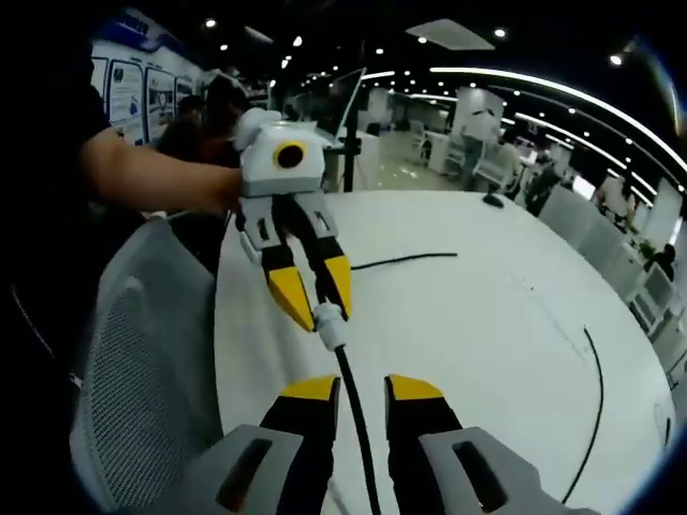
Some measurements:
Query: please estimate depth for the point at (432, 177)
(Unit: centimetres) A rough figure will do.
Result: 340
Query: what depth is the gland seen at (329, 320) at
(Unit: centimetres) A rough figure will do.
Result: 15
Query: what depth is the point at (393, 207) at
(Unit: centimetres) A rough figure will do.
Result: 62
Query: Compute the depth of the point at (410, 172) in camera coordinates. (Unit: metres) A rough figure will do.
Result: 3.44
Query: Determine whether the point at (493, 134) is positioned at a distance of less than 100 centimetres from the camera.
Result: No
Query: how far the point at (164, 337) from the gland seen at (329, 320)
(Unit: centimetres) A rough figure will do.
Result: 22
